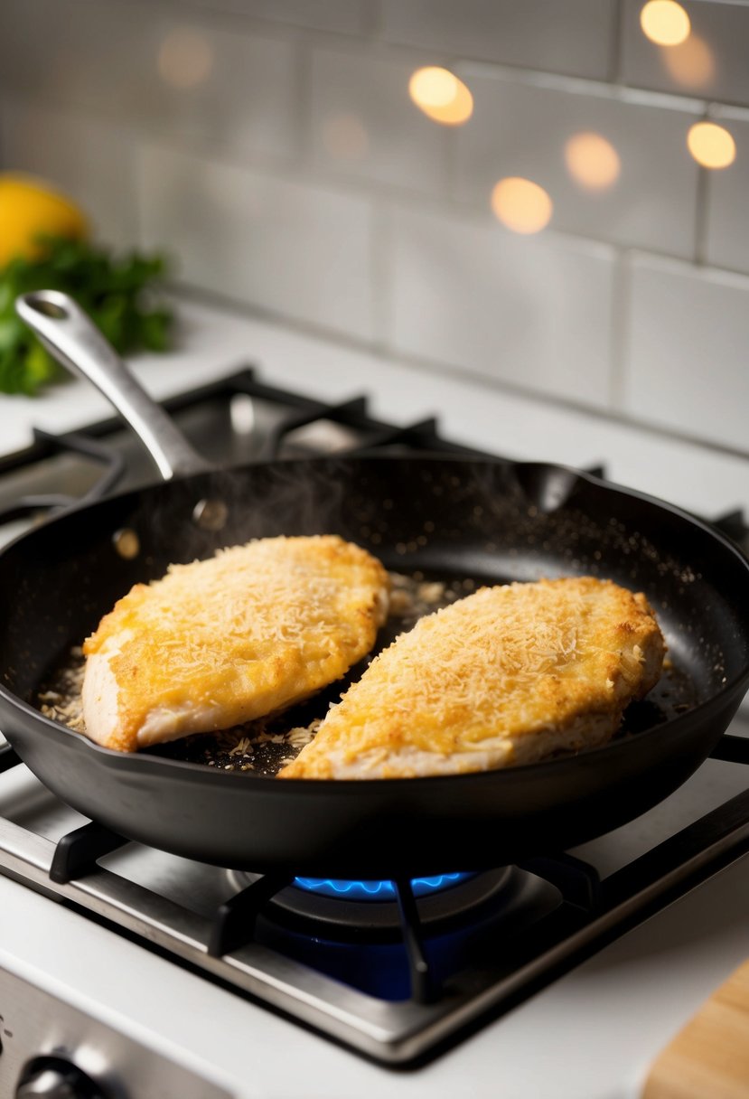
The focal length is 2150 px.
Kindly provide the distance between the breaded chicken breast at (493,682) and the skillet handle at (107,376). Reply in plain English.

Taking depth into account, the breaded chicken breast at (493,682) and the skillet handle at (107,376) are 0.29 m apart.

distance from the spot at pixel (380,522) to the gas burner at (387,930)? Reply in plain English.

Going straight from the spot at pixel (380,522) to the gas burner at (387,930) covers 0.28 m.

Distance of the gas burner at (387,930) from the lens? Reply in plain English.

Relative to the camera, the gas burner at (387,930) sits at a depth of 0.75 m.

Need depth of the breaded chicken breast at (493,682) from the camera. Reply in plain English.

Seen from the camera, the breaded chicken breast at (493,682) lies at a depth of 0.79 m.

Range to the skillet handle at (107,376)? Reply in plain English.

From the lens, the skillet handle at (107,376) is about 0.99 m away.

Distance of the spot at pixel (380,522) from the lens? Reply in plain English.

The z-distance from the camera to the spot at pixel (380,522) is 0.99 m.

